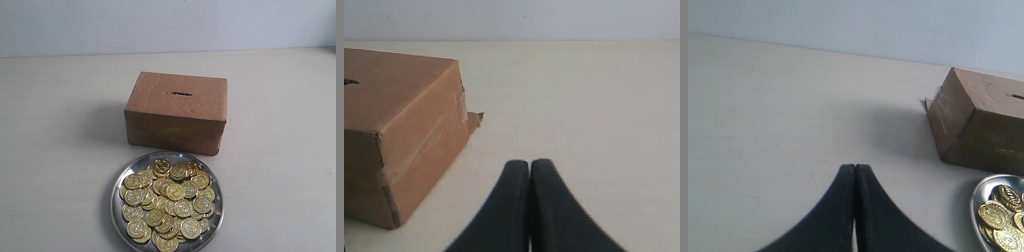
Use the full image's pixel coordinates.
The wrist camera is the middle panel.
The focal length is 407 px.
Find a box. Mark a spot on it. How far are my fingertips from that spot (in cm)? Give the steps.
Where the fingertips would meet: at (529, 191), depth ≈ 12.0 cm
Box: at (361, 126), depth ≈ 33.0 cm
Forward = object depth - fingertip depth = 33.0 - 12.0 = 21.0 cm
Right of the fingertips ≈ -13.3 cm
Down from the fingertips ≈ 0.6 cm
Distance = √(forward² + right² + down²) = √(21.0² + (-13.3)² + 0.6²) = 24.9 cm
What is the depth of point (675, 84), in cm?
57.5
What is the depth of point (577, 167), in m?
0.435
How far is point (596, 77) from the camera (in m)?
0.606
